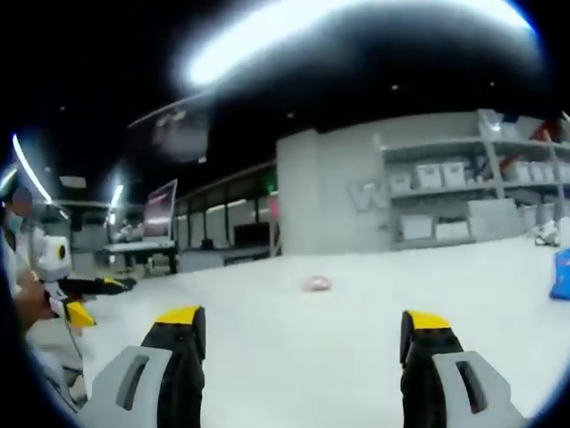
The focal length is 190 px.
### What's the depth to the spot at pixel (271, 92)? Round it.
232 cm

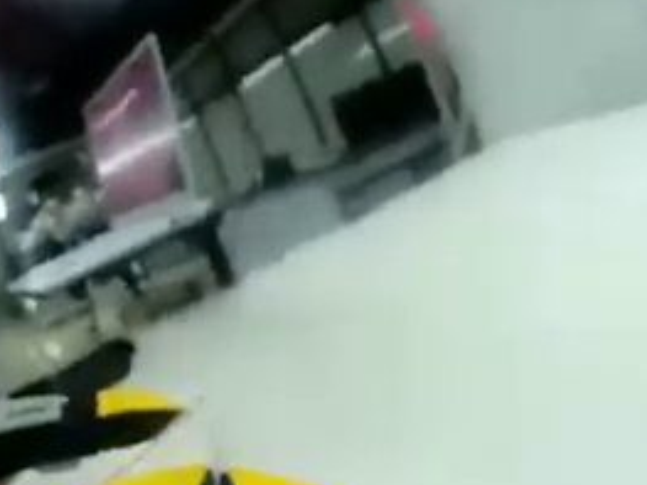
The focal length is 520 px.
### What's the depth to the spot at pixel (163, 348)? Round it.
59 cm

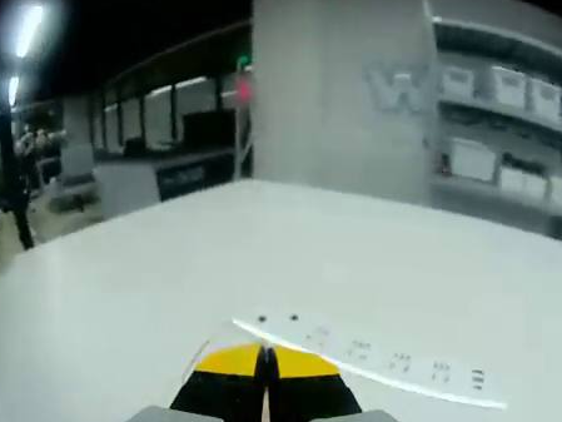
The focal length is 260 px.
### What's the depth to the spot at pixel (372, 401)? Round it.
16 cm

